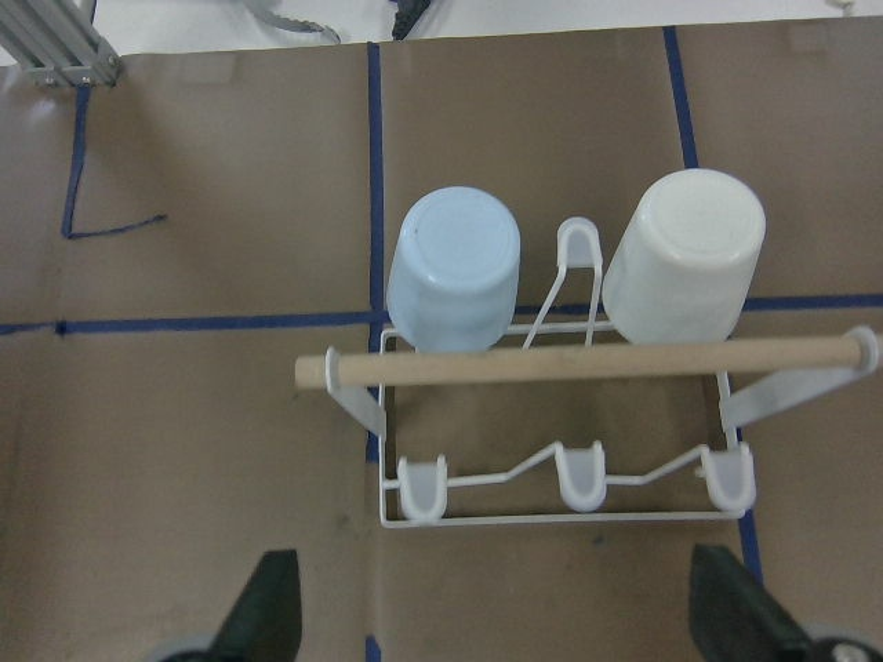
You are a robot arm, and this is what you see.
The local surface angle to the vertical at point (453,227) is 82°.
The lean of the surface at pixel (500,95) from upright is 90°.
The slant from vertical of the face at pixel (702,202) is 89°.
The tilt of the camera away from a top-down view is 16°.
